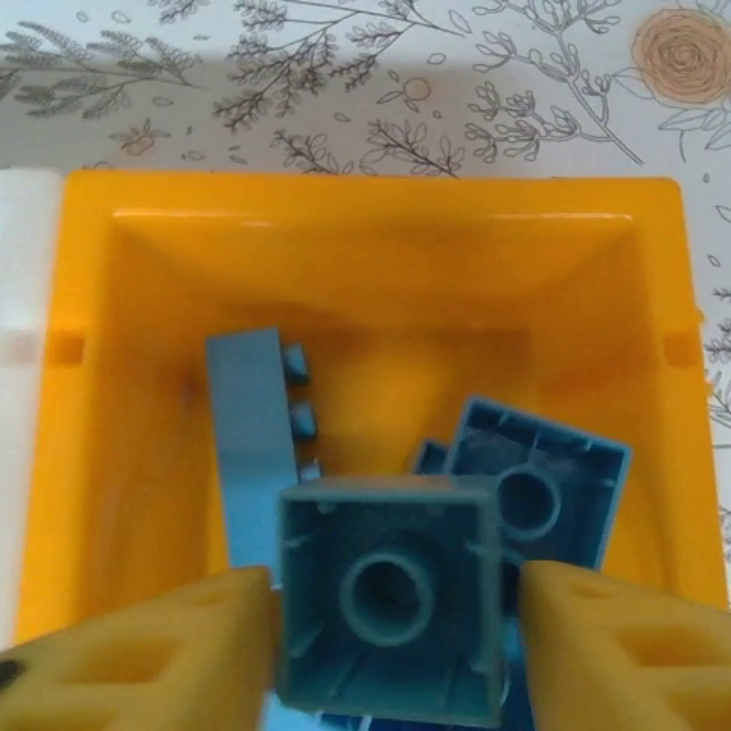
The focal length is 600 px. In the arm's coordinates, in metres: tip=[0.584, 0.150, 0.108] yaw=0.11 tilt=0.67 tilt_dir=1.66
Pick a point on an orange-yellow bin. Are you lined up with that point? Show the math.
Orange-yellow bin: at (357, 206)
Going straight down, the gripper lands at: (398, 591)
Error right in the picture ~ -0.006 m
Error up in the picture ~ 0.069 m
Picture right, in the arm's axes = (cos(yaw), sin(yaw)) = (cos(0.11), sin(0.11)) = (0.994, 0.110)
Picture up, in the arm's axes = (-sin(yaw), cos(yaw)) = (-0.110, 0.994)
Move = error right * picture right + error up * picture up = -0.006 * (0.994, 0.110) + 0.069 * (-0.110, 0.994) = (-0.014, 0.068) m
New position = tip + move = (0.584, 0.150) + (-0.014, 0.068) = (0.570, 0.218) m
Length of the move = sqrt((-0.014)**2 + 0.068**2) = 0.069 m
Lined up (within 0.02 m)? 0.069 >= 0.02, so no
